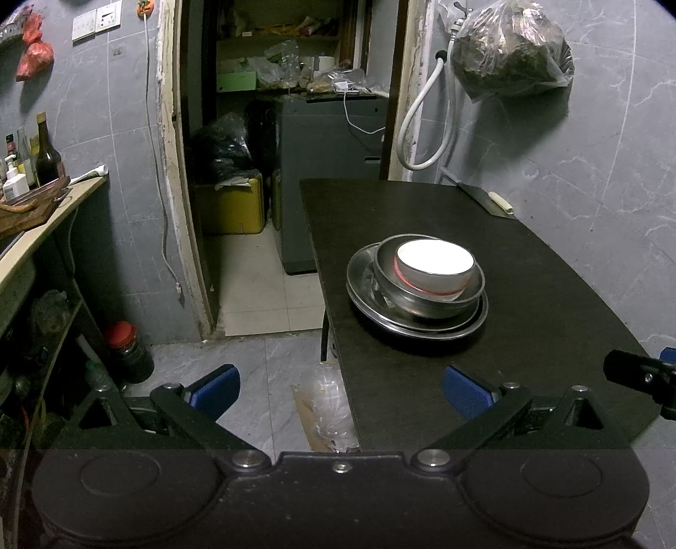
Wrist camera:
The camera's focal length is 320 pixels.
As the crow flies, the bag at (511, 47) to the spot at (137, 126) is 38.1 inches.
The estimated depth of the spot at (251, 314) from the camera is 54.9 inches.
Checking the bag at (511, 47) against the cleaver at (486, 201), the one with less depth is the bag.
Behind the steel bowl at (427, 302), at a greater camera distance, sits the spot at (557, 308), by 3.7 inches.
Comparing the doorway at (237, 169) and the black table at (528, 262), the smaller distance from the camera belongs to the black table.
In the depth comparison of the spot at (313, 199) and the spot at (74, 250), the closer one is the spot at (313, 199).
